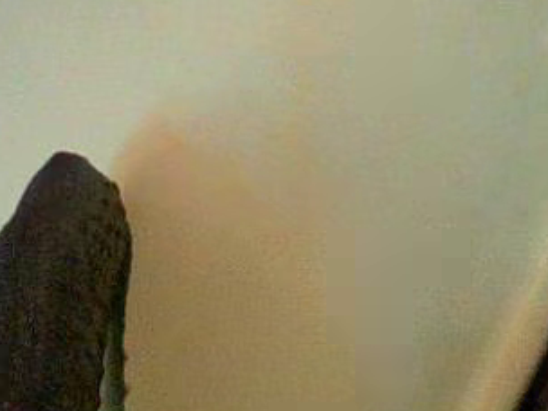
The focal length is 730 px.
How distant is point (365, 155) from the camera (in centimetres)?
8.3

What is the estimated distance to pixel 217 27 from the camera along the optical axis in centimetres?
11.2

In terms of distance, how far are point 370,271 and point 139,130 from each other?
5.3 centimetres

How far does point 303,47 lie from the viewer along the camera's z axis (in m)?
0.10

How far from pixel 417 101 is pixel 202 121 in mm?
38

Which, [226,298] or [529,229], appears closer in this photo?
[529,229]

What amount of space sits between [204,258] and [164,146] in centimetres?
2.3

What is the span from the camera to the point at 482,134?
69 mm

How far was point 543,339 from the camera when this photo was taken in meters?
0.06

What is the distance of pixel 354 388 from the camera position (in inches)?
2.86

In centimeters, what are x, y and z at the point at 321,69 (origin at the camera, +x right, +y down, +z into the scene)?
(0.6, -1.8, 9.3)

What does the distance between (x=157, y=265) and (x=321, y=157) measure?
0.03 meters

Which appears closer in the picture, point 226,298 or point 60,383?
point 60,383

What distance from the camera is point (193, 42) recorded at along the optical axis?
11.5 centimetres

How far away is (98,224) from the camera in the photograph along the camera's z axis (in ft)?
0.29

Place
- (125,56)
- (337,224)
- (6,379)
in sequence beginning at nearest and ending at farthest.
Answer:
1. (6,379)
2. (337,224)
3. (125,56)

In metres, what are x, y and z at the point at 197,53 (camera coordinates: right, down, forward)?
(-0.012, -0.024, 0.113)

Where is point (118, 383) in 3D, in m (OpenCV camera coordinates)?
(-0.020, 0.022, 0.092)

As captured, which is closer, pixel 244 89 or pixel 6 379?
pixel 6 379

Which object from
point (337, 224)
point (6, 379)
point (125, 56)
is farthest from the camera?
point (125, 56)

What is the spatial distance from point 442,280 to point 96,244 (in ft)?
0.13

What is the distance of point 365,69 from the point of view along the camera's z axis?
3.41 inches

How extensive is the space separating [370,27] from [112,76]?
5.7cm
